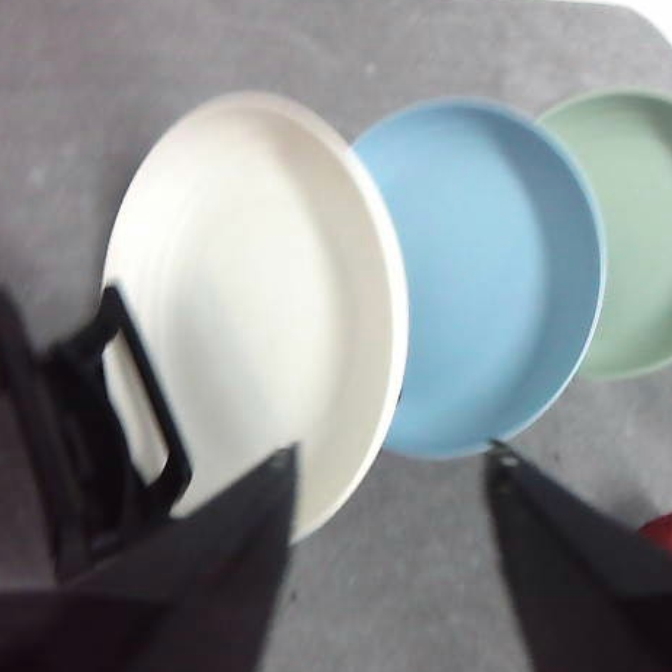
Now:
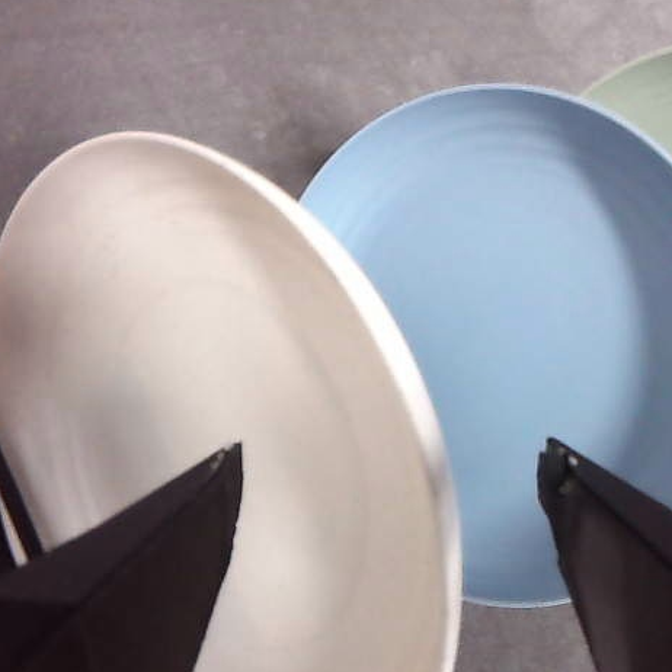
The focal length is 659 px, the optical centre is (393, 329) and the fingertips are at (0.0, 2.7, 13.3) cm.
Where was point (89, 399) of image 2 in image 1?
[179, 294]
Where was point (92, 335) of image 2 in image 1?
[189, 247]
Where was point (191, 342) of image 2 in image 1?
[254, 247]
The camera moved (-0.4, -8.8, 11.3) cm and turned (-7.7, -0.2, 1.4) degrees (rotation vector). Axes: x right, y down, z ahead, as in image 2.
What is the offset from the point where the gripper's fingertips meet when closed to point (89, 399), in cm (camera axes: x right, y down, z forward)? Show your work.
In image 1: (179, 294)
Lens distortion: small
Without the rotation = (179, 294) rotated by (7.7, 0.2, -1.4) degrees = (176, 209)
Shift in y = 209 - 399 = -190 px
Pixels from centre = 209 - 329 = -120 px
Depth = (focal length × move down - pixels from centre × move ahead) / shift = (659 × (-8.8) - (-120) × 11.3) / (-190) = (-5799.2 - (-1356)) / (-190) = -4443.2 / (-190) = 23.4 cm
Right of the camera = (x - centre x) × depth / focal length = (89 - 393) × 23.4 / 659 = -10.8 cm
Down from the camera = (y - centre y) × depth / focal length = (399 - 329) × 23.4 / 659 = 2.5 cm
Offset = (right, down, depth) - fingertips = (-10.8, 2.5, 23.4) - (0.0, 2.7, 13.3) = (-10.8, -0.2, 10.1) cm
Is that point where the fingertips would close? no
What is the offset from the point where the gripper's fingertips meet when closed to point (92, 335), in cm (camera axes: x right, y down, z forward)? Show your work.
In image 1: (189, 247)
Lens distortion: small
Without the rotation = (189, 247) rotated by (7.7, 0.2, -1.4) degrees = (183, 160)
Shift in y = 160 - 335 = -175 px
Pixels from centre = 160 - 329 = -169 px
Depth = (focal length × move down - pixels from centre × move ahead) / shift = (659 × (-8.8) - (-169) × 11.3) / (-175) = (-5799.2 - (-1909.7)) / (-175) = -3889.5 / (-175) = 22.2 cm
Right of the camera = (x - centre x) × depth / focal length = (92 - 393) × 22.2 / 659 = -10.1 cm
Down from the camera = (y - centre y) × depth / focal length = (335 - 329) × 22.2 / 659 = 0.2 cm
Offset = (right, down, depth) - fingertips = (-10.1, 0.2, 22.2) - (0.0, 2.7, 13.3) = (-10.1, -2.5, 8.9) cm
Is that point where the fingertips would close? no
